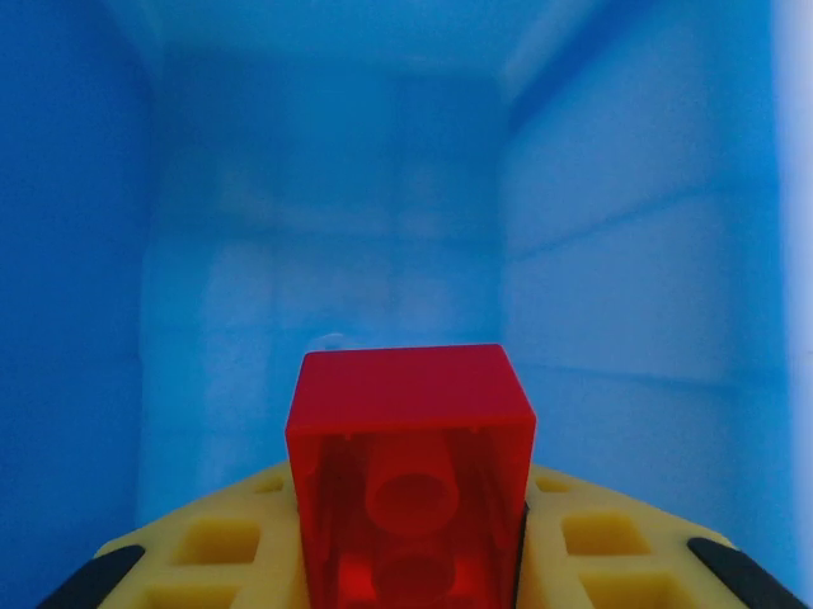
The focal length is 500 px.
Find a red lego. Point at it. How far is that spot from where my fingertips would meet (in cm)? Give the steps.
Where the fingertips would meet: at (415, 489), depth ≈ 9.4 cm
Red lego: at (410, 440), depth ≈ 6.1 cm
Ahead = object depth − fingertip depth = 6.1 − 9.4 = -3.3 cm
Right of the fingertips ≈ -0.1 cm
Down from the fingertips ≈ -1.8 cm
Distance = √(ahead² + right² + down²) = √((-3.3)² + (-0.1)² + (-1.8)²) = 3.8 cm
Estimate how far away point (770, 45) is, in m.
0.088
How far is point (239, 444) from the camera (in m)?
0.166
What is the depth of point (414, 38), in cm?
17.0
